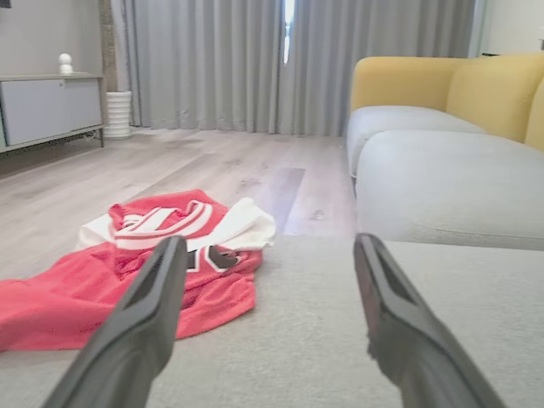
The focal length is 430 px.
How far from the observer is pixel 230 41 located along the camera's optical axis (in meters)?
3.765

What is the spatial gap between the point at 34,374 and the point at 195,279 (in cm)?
13.5

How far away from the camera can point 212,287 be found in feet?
1.181

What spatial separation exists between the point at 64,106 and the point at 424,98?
88.94 inches

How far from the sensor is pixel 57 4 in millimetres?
2941

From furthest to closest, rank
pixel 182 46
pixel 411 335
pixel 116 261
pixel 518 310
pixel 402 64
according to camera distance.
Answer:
pixel 182 46 → pixel 402 64 → pixel 116 261 → pixel 518 310 → pixel 411 335

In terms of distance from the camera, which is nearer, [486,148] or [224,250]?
[224,250]

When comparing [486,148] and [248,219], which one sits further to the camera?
[486,148]

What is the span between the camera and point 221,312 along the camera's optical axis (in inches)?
13.53

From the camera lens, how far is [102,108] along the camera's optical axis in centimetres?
300.0

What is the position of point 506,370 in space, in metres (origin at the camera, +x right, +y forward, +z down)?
(0.160, 0.287, 0.115)

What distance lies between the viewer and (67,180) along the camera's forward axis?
217.1 centimetres

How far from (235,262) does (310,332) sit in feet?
0.326

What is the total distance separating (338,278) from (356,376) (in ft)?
0.448

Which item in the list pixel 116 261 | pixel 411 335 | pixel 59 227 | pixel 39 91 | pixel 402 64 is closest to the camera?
pixel 411 335

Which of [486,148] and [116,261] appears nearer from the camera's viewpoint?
[116,261]

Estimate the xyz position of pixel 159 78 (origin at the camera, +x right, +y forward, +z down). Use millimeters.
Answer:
(-1028, 3924, -1158)

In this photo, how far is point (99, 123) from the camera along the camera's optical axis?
2971 mm

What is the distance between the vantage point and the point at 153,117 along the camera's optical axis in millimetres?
4022

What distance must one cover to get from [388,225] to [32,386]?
65.4 cm

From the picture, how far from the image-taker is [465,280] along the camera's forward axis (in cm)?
41.1

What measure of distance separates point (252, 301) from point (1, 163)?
105.08 inches

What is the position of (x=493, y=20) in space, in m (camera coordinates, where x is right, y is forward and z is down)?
(1.545, 2.984, -1.285)
